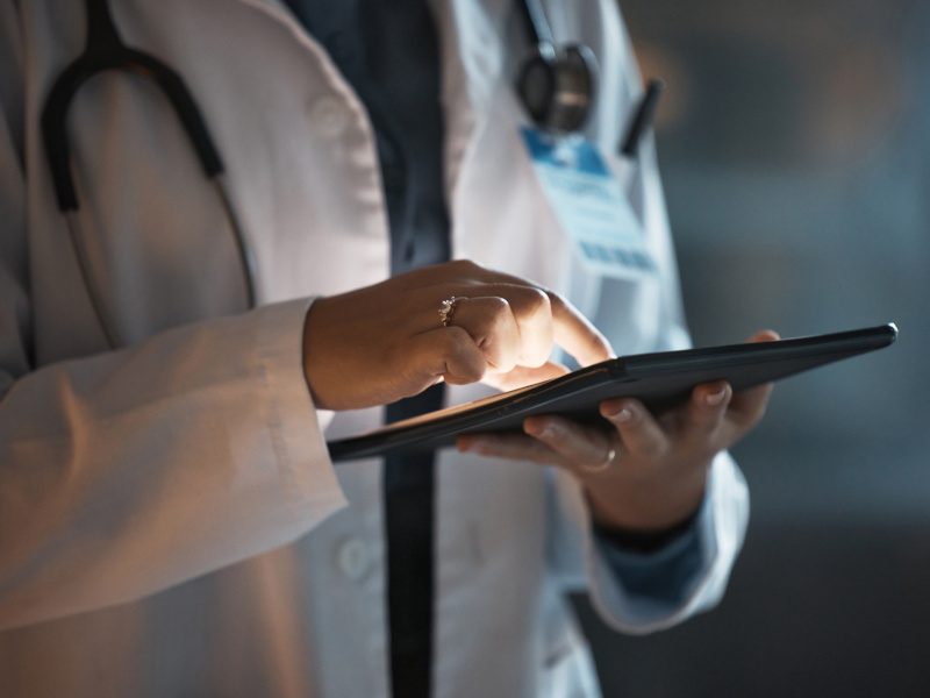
Input: What's the overall length of the digital tablet @ (616, 383)? No need to be exact.
Output: Maybe 9 inches.
Input: The id badge @ (589, 205) and the digital tablet @ (616, 383): which one is nearer to the camera?
Output: Closer: the digital tablet
Input: Please report the distance between the lens and the stethoscope chest piece @ (558, 86). No need to be exact.
Output: Roughly 30 inches.
Input: I'm wondering whether the stethoscope chest piece @ (558, 86) is less wide than 1 inch.
Output: No.
